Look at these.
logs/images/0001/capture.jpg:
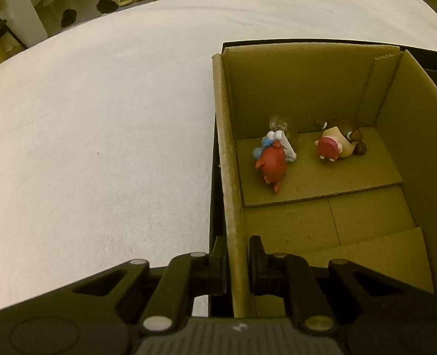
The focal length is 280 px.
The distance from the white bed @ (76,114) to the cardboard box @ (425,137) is 38.3 cm.
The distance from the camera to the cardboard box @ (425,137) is 16.7 cm.
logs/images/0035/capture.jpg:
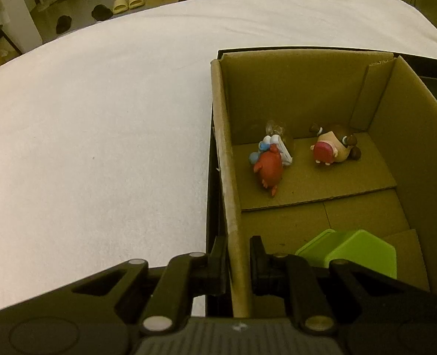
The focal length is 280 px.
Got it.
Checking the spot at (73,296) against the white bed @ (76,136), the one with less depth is the spot at (73,296).
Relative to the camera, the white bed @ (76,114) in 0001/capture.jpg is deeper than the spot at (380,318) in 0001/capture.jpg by 27.2 cm.
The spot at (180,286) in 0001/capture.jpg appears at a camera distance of 7.6 cm.
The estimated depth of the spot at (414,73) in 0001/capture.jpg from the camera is 16.4 cm.
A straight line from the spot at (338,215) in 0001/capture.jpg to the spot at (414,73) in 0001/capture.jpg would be 13.1 cm long.
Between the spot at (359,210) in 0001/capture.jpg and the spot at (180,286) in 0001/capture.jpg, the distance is 17.7 cm.
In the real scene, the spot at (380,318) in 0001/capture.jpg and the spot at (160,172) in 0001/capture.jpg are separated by 22.9 cm, point to point.
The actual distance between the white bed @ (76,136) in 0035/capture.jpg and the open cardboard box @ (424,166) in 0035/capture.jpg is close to 36.0 cm.
